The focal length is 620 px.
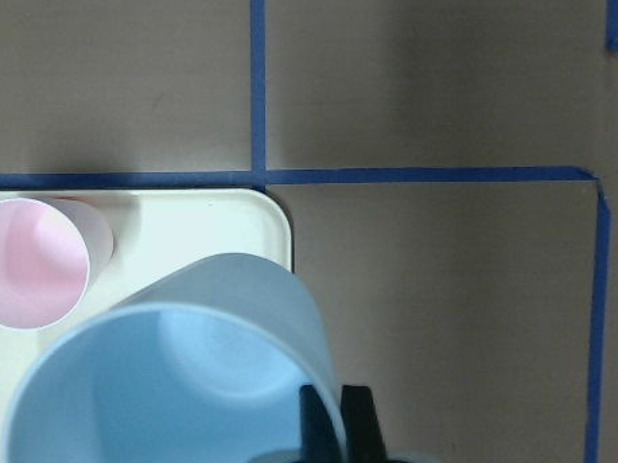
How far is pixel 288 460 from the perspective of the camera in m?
0.13

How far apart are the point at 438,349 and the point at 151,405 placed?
284 millimetres

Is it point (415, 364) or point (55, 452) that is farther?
point (415, 364)

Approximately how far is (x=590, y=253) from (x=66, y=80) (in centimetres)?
38.0

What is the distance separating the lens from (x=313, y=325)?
185 mm

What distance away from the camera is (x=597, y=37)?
0.42 metres

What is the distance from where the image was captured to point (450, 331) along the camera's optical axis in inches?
17.64

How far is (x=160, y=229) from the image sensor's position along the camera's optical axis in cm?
42.9

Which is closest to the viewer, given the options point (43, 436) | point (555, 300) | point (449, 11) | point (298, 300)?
point (43, 436)

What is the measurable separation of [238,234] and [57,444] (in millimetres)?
267

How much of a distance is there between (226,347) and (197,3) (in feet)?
0.89

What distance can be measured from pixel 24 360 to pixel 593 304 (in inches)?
15.84

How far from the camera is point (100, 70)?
0.41 meters

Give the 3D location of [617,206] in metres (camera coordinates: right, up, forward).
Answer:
(0.214, 0.017, 0.437)

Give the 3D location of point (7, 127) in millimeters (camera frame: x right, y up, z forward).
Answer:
(-205, 71, 418)

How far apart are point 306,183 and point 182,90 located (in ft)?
0.34

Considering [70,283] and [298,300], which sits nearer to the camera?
[298,300]

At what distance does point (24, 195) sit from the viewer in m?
0.42

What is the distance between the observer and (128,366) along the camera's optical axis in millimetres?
203

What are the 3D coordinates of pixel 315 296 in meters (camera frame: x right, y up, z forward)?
(0.005, -0.046, 0.442)

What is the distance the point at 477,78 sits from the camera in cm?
42.2

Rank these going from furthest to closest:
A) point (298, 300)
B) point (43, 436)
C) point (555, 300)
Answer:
point (555, 300) > point (298, 300) > point (43, 436)

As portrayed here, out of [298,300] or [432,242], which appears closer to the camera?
[298,300]
